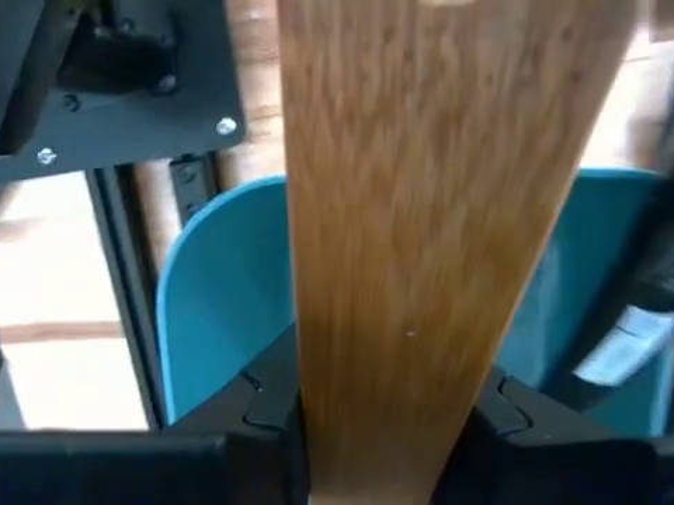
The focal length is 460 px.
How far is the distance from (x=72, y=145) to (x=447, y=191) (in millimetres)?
258

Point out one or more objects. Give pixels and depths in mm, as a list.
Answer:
- wooden spoon (445, 211): 49 mm

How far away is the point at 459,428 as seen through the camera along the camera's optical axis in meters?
0.066

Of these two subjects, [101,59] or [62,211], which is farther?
[62,211]

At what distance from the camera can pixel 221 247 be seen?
16.8cm

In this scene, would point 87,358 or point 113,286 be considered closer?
point 113,286

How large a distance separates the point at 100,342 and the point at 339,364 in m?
0.293

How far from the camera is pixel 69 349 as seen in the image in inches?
12.08

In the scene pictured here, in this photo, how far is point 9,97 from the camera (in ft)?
0.426

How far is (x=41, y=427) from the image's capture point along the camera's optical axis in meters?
0.328

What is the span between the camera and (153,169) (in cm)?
25.8

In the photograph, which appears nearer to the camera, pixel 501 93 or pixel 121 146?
pixel 501 93

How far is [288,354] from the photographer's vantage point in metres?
0.079

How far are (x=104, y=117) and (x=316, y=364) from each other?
231 mm

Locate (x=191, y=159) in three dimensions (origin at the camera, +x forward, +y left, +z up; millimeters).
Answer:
(245, 79, 51)

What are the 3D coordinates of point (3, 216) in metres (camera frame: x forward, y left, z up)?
(0.287, 0.220, 0.024)

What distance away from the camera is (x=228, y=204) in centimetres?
14.4
